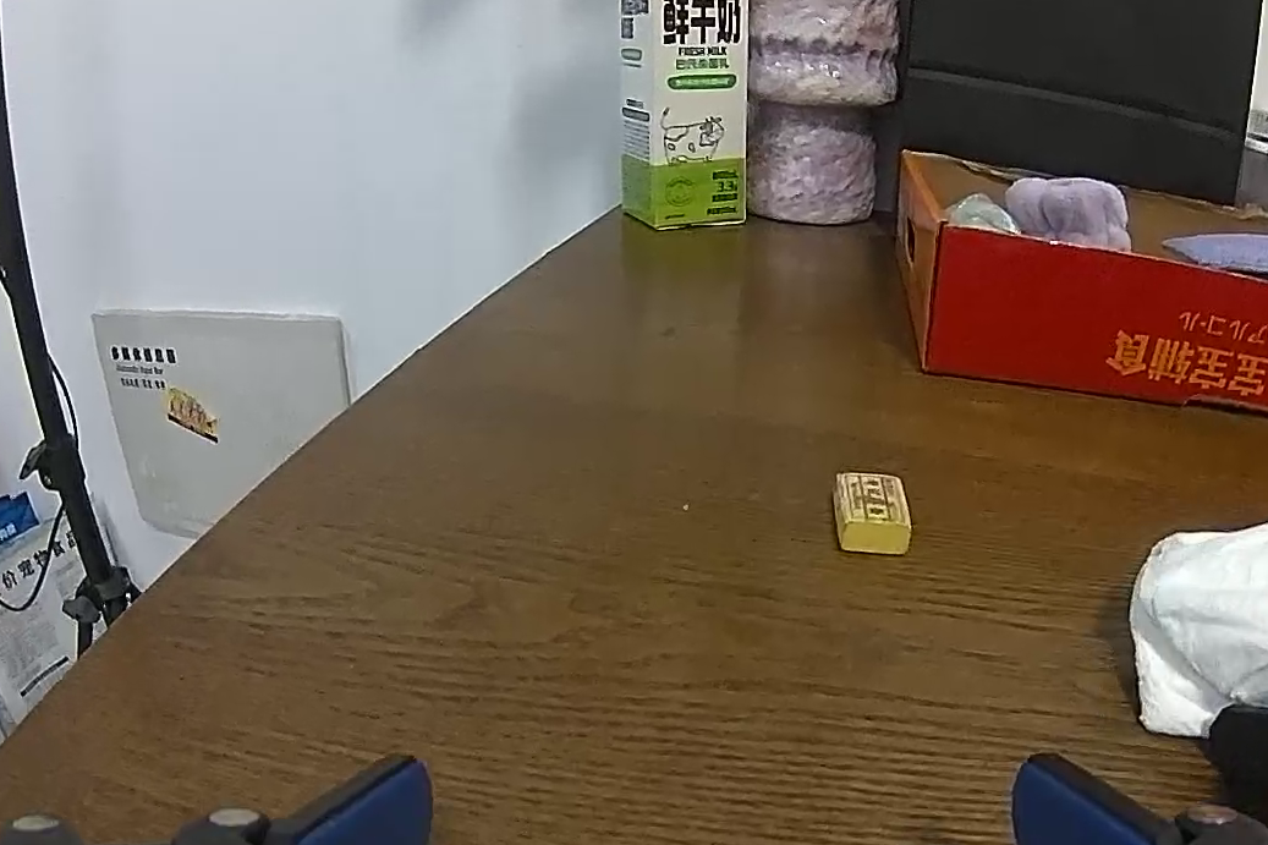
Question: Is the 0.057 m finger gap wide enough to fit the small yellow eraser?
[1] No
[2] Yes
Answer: [2]

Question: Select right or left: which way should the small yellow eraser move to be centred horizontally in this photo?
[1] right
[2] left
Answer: [2]

